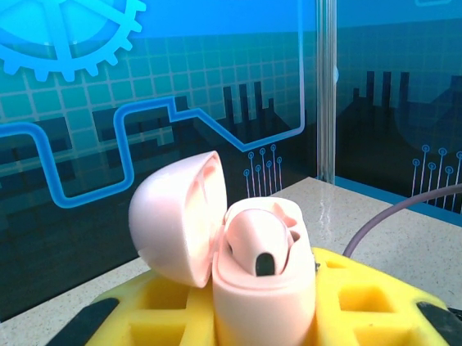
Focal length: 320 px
1. To end up at the pink case at (181, 217), should the white earbud at (259, 239) be nudged left or right?
left
2. Is the white earbud at (259, 239) too wide to grasp if the fingers open to 0.031 m? Return a boolean.
false
